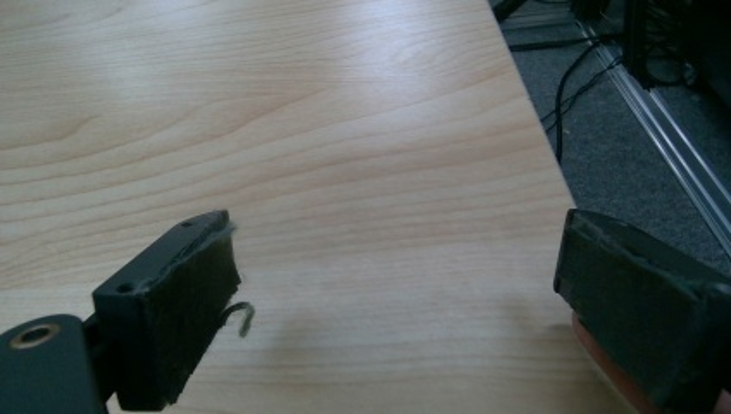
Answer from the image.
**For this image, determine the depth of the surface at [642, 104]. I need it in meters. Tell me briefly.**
About 0.952m.

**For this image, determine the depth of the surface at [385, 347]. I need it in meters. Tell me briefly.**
About 0.109m.

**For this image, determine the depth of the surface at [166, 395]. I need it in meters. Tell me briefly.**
About 0.065m.

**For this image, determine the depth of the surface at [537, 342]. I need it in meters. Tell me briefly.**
About 0.106m.

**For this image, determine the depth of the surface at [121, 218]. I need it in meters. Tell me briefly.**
About 0.143m.

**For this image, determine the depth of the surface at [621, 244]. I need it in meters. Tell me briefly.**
About 0.072m.

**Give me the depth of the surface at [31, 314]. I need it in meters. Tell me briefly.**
Roughly 0.124m from the viewpoint.

